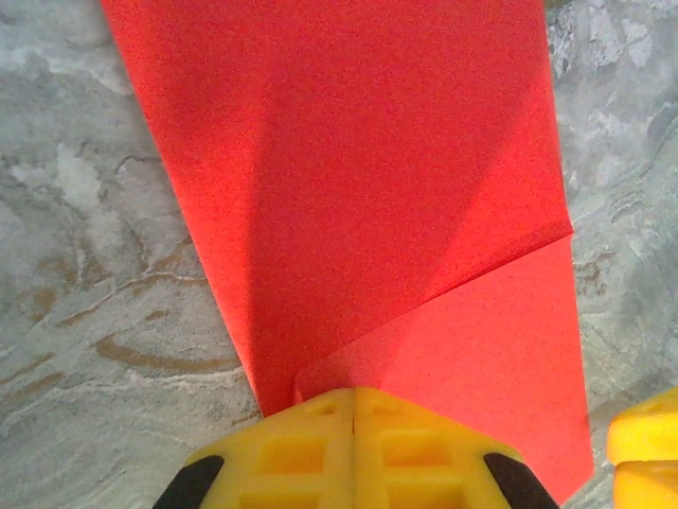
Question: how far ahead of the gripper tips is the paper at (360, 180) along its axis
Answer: 1.5 cm

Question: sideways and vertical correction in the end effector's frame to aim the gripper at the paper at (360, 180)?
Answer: 0.2 cm to the right; 4.8 cm up

